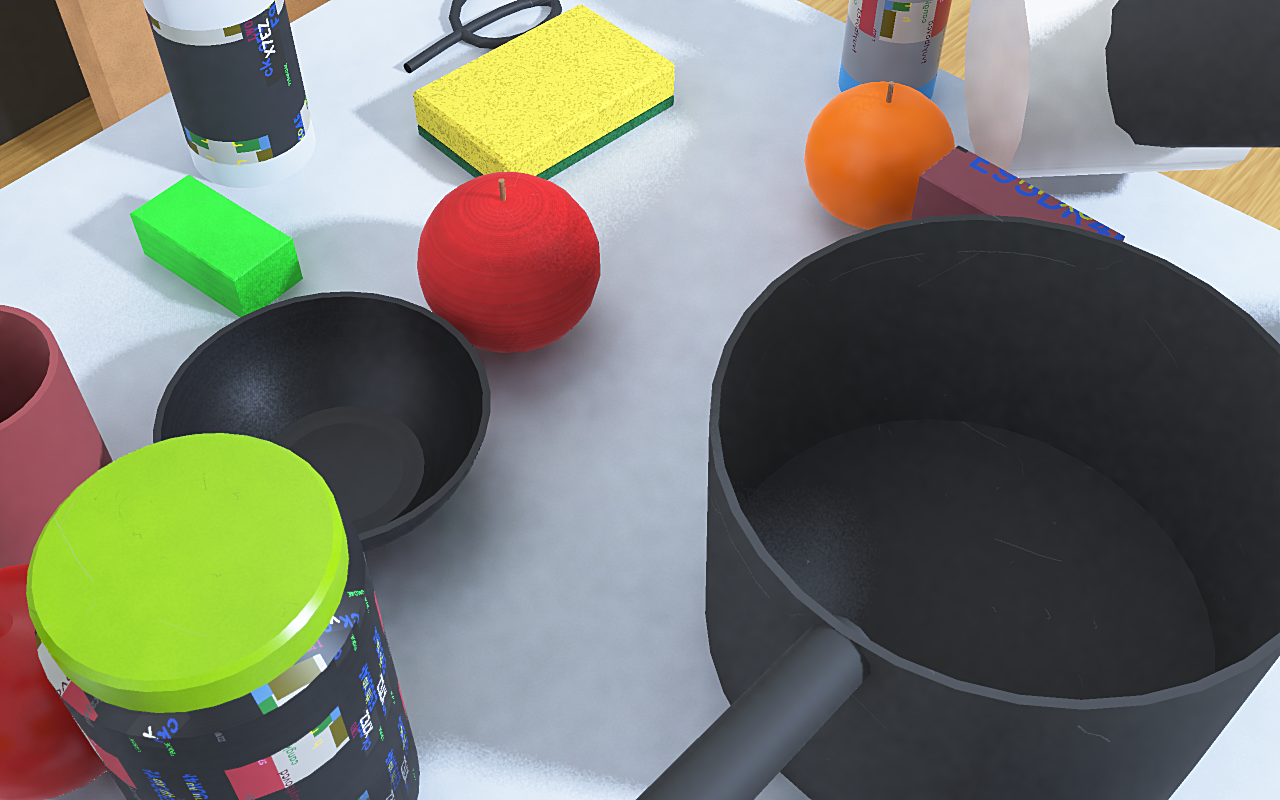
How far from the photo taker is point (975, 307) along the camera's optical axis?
543mm

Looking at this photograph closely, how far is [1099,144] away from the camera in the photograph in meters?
0.613

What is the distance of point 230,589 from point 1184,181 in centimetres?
188.2

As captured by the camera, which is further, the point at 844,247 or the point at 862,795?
the point at 844,247

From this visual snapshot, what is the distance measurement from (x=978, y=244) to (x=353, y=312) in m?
0.256

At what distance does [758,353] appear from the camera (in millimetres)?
502

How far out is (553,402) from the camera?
60.5 cm

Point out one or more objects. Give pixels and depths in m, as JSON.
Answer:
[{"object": "jar", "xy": [220, 629], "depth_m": 0.356}, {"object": "bowl", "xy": [345, 400], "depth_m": 0.597}]

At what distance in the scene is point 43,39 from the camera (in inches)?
78.61

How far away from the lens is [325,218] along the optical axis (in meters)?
0.680

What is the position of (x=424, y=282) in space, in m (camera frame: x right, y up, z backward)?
(-0.091, 0.050, -0.591)

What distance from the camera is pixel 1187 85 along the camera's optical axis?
555 millimetres

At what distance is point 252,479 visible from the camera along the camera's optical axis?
387mm

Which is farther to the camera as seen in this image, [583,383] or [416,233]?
[416,233]

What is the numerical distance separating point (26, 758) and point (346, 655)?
0.138 meters

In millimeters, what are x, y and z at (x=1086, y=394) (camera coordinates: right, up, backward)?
(177, 2, -555)

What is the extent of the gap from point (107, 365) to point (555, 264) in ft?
0.685
